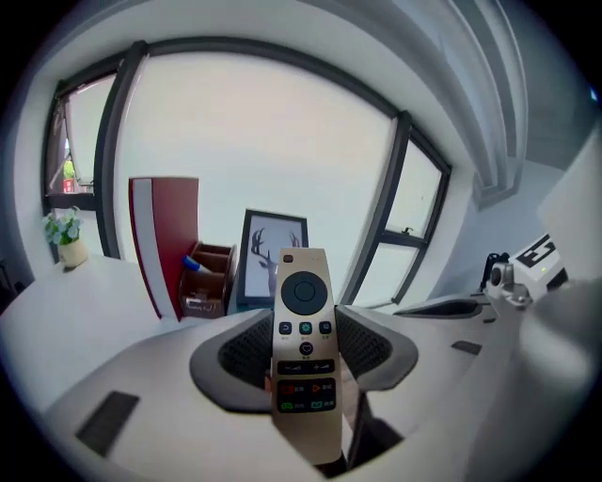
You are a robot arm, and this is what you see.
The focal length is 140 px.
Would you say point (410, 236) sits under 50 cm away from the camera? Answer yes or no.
no

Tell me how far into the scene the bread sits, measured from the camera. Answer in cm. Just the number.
can't see any bread

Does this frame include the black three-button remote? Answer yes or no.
no

